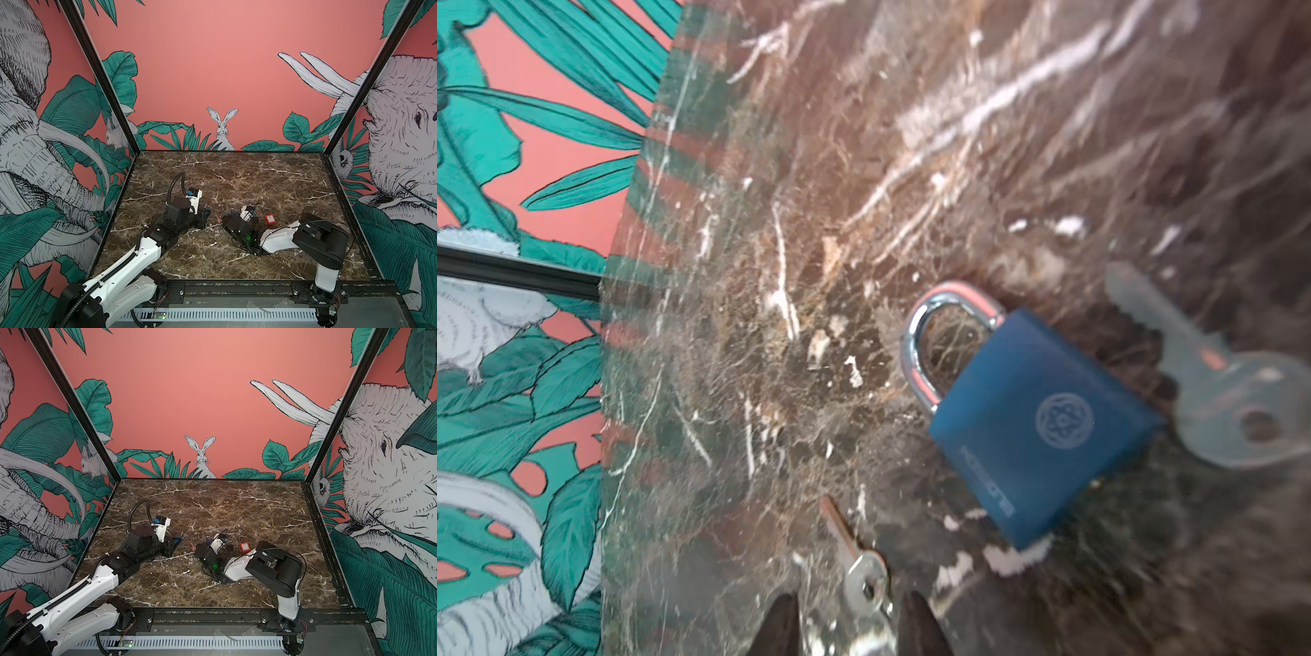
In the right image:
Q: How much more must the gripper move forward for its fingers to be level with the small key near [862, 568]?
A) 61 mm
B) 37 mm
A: B)
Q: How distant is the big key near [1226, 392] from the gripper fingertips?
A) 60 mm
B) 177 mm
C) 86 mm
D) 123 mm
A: C)
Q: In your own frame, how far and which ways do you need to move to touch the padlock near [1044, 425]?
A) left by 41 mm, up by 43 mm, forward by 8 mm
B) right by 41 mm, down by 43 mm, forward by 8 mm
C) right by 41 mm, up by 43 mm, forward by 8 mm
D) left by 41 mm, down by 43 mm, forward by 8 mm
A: C)
